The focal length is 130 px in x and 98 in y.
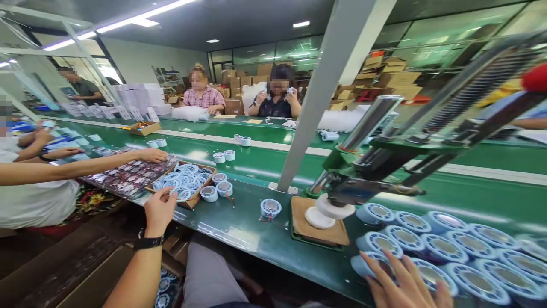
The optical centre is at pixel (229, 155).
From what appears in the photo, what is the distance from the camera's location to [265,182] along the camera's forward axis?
0.541 m

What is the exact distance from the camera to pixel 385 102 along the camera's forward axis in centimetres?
20.3

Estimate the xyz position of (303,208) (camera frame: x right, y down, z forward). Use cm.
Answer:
(21.6, 20.5, 39.3)

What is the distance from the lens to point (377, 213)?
35.8cm

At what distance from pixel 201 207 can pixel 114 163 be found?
0.450m

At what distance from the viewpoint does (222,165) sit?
72.4 cm

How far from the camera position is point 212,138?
0.881 metres

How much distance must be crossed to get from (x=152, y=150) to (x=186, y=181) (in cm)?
31.9

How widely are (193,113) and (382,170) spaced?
140.7 cm

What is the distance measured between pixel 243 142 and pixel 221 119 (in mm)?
666

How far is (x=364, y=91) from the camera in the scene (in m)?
3.431

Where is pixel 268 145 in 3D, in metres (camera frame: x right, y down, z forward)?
(0.238, -0.080, 0.827)

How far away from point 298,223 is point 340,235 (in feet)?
0.317

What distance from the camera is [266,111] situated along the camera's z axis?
1.250 metres

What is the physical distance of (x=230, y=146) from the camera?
88.2 centimetres

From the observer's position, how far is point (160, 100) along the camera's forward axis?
1619mm

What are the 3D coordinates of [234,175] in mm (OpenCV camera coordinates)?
(20, 120, 587)
